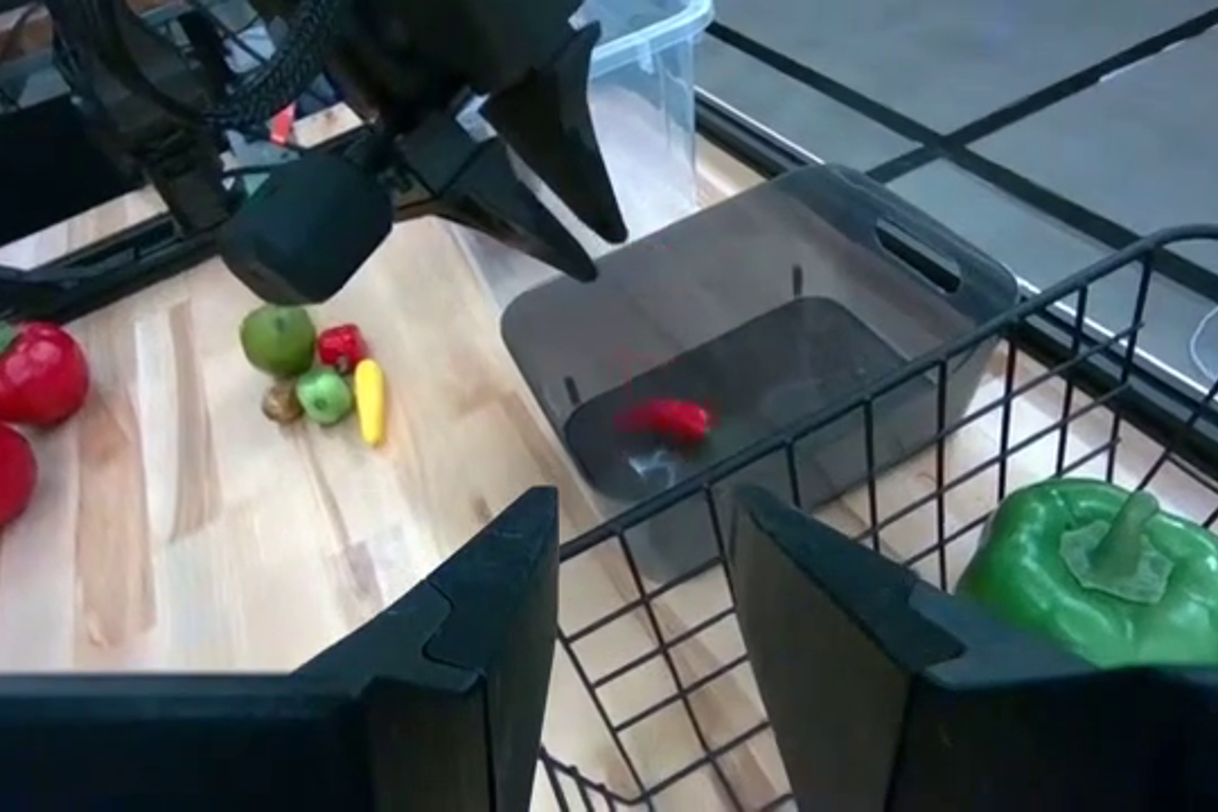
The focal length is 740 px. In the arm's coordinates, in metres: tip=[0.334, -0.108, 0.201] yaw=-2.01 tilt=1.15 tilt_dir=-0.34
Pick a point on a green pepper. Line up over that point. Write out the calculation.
Green pepper: pixel (1104, 574)
Where the gripper would land: below the picture
Offset right in the picture ≈ 0.118 m
Offset up in the picture ≈ 0.053 m
Picture right, in the arm's axes = (cos(yaw), sin(yaw)) = (cos(-2.01), sin(-2.01)) = (-0.425, -0.905)
Picture up, in the arm's axes = (-sin(yaw), cos(yaw)) = (0.905, -0.425)
Move = offset right × picture right + offset up × picture up = 0.118 × (-0.425, -0.905) + 0.053 × (0.905, -0.425) = (-0.002, -0.129) m
Goal = tip + move = (0.334, -0.108) + (-0.002, -0.129) = (0.332, -0.237) m
Length of the move = √((-0.002)² + (-0.129)²) = 0.129 m
Already lined up (within 0.02 m)? 0.129 ≥ 0.02, so no
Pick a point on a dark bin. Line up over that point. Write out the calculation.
Dark bin: pixel (894, 242)
Where the gripper would land: below the picture
Offset right in the picture ≈ 0.110 m
Offset up in the picture ≈ 0.244 m
Picture right, in the arm's axes = (cos(yaw), sin(yaw)) = (cos(-2.01), sin(-2.01)) = (-0.425, -0.905)
Picture up, in the arm's axes = (-sin(yaw), cos(yaw)) = (0.905, -0.425)
Move = offset right × picture right + offset up × picture up = 0.110 × (-0.425, -0.905) + 0.244 × (0.905, -0.425) = (0.174, -0.203) m
Goal = tip + move = (0.334, -0.108) + (0.174, -0.203) = (0.508, -0.311) m
Length of the move = √(0.174² + (-0.203)²) = 0.267 m
Already lined up (within 0.02 m)? 0.267 ≥ 0.02, so no
